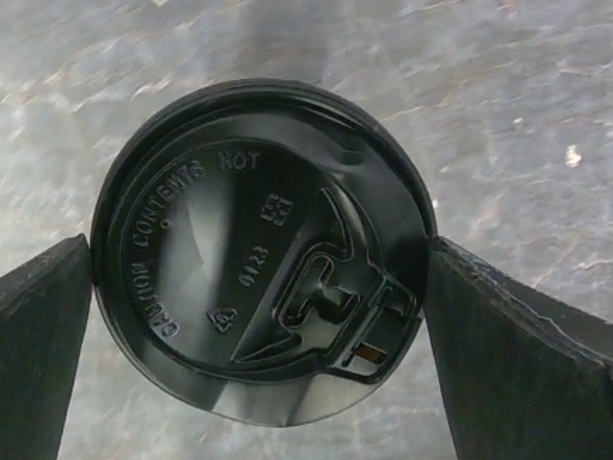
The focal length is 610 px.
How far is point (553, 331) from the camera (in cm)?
8.7
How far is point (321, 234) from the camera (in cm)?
13.9
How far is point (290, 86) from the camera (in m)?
0.140
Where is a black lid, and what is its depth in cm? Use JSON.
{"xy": [262, 230], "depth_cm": 14.0}
